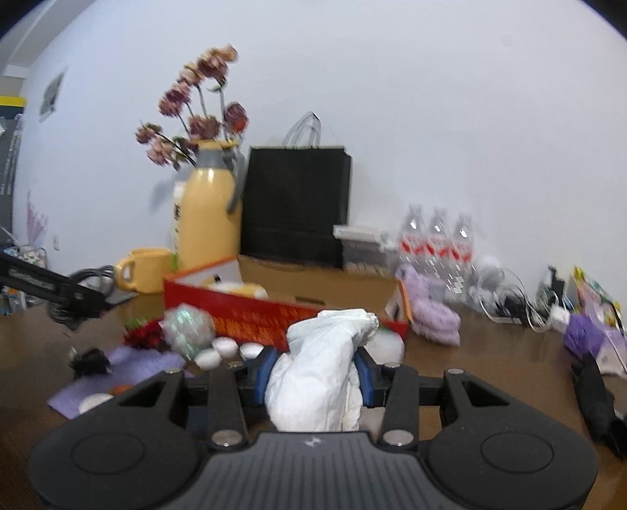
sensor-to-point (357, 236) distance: 57.3 centimeters
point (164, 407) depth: 6.6 centimeters
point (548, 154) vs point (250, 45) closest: point (548, 154)
